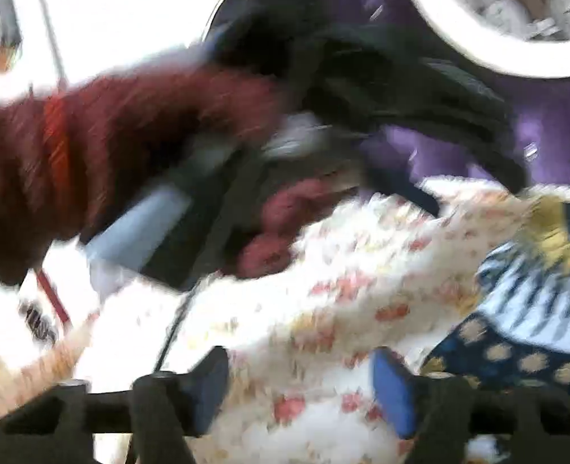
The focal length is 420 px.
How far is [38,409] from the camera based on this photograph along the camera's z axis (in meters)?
0.073

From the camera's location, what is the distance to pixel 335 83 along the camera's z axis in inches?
7.24

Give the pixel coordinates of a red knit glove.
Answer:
(98, 154)

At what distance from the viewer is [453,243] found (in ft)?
1.167

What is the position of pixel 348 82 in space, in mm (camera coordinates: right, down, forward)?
(29, -68, 182)

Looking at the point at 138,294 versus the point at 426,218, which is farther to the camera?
the point at 138,294

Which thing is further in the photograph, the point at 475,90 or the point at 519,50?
the point at 519,50

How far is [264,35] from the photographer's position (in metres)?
0.177

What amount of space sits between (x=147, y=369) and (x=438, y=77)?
0.299 meters

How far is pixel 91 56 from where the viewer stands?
0.813m

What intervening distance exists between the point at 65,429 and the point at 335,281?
12.02 inches

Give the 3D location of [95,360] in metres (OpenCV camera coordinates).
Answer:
(-0.200, 0.131, 0.395)

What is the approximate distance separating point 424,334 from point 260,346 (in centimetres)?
11.7

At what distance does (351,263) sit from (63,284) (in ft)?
2.611

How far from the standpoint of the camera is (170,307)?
1.383ft

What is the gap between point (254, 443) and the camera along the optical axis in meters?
0.201

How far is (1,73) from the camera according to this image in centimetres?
82.1

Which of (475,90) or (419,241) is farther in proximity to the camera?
(419,241)
